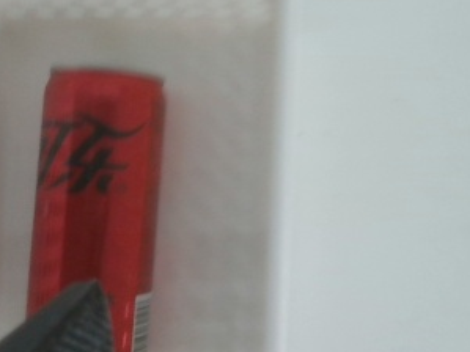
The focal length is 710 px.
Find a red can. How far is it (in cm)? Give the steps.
Position in the image: (104, 106)
Edge pixels: (35, 220), (154, 230)
Span in the image = √((154 − 35)² + (230 − 220)²) = 119 px
Real span ≈ 5.0 cm
Distance = focal length × real span ÷ span in the image = 710 × 5.0 ÷ 119 = 29.8 cm
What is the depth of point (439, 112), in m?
0.36
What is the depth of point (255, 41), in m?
0.36
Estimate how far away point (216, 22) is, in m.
0.35
